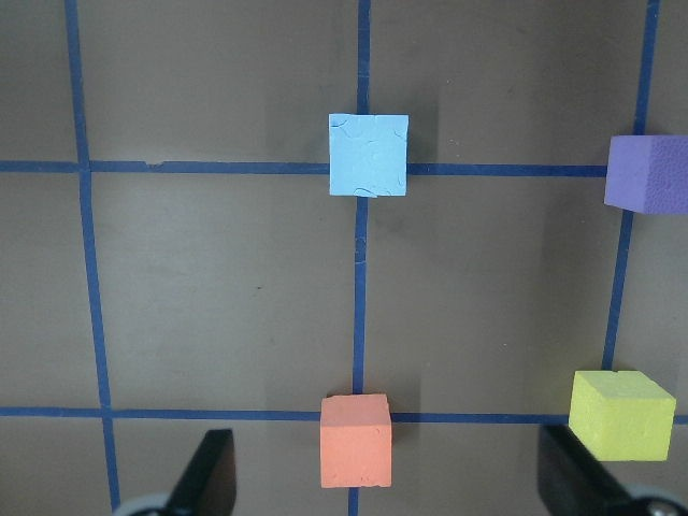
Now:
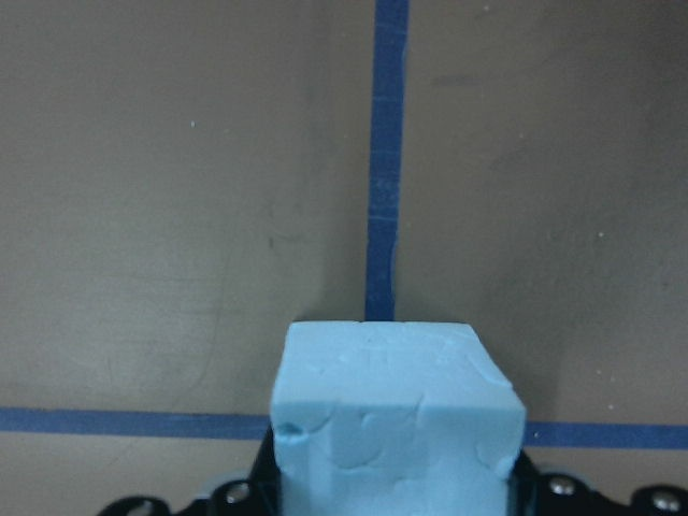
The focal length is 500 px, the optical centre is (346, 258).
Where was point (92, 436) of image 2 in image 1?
[245, 175]
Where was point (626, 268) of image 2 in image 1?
[459, 95]
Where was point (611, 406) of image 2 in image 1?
[458, 156]
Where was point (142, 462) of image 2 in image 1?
[265, 187]
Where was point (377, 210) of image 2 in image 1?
[361, 73]
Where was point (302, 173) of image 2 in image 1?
[332, 59]
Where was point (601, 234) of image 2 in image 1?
[448, 82]
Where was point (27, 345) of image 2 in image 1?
[221, 134]
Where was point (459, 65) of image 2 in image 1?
[390, 16]
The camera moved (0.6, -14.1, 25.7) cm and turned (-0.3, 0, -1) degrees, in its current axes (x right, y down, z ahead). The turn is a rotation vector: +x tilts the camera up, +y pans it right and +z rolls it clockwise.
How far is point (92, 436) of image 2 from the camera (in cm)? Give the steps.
In image 1: (245, 175)
Lens distortion: small
Without the rotation = (245, 175) rotated by (0.3, 0, 1) degrees = (246, 171)
Shift in y = 171 − 436 = -265 px
Pixels from centre = 171 − 258 = -87 px
Depth = (focal length × move down − pixels from centre × move ahead) / shift = (500 × (-14.1) − (-87) × 25.7) / (-265) = (-7050 − (-2235.9)) / (-265) = -4814.1 / (-265) = 18.2 cm
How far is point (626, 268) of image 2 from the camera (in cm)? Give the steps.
In image 1: (459, 95)
Lens distortion: small
Without the rotation = (459, 95) rotated by (0.3, 0, 1) degrees = (462, 94)
Shift in y = 94 − 268 = -174 px
Pixels from centre = 94 − 258 = -164 px
Depth = (focal length × move down − pixels from centre × move ahead) / shift = (500 × (-14.1) − (-164) × 25.7) / (-174) = (-7050 − (-4214.8)) / (-174) = -2835.2 / (-174) = 16.3 cm
